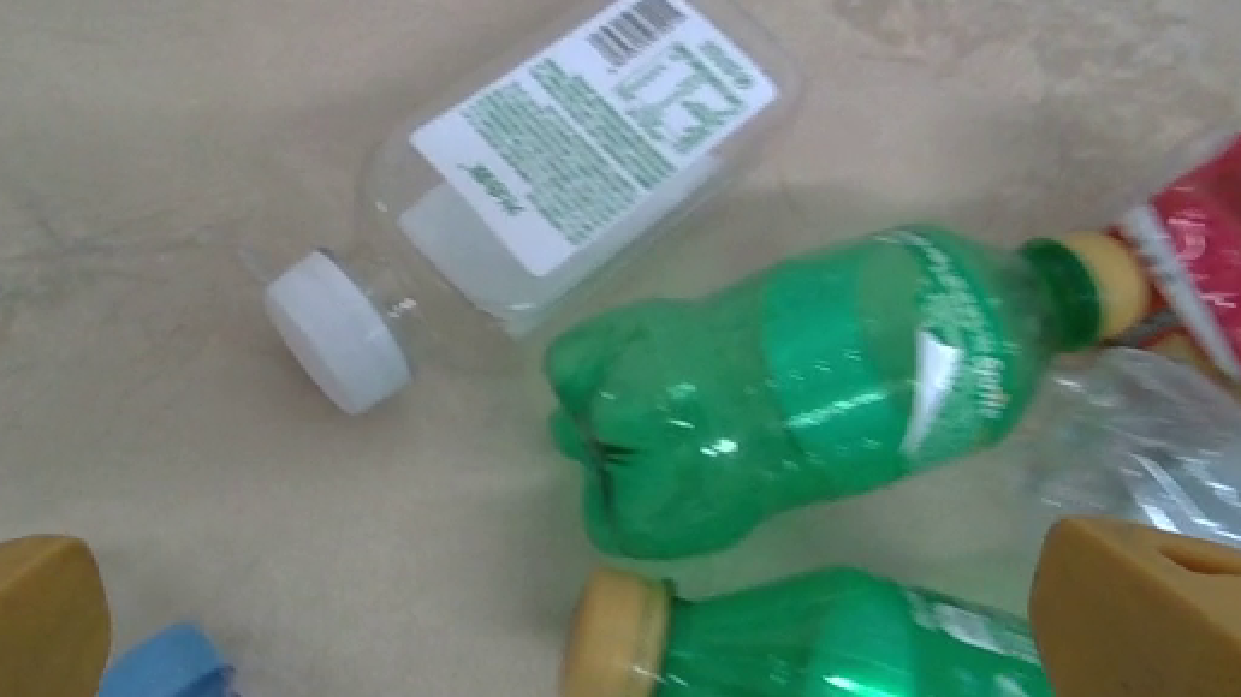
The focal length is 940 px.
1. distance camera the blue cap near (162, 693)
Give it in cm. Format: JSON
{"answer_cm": 18.4}
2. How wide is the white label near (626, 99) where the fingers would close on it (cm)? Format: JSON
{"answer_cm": 5.1}
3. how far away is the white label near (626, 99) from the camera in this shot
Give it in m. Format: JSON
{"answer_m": 0.259}
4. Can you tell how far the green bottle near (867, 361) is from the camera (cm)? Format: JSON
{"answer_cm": 21.2}
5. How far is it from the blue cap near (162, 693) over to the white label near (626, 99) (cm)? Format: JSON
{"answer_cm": 17.7}
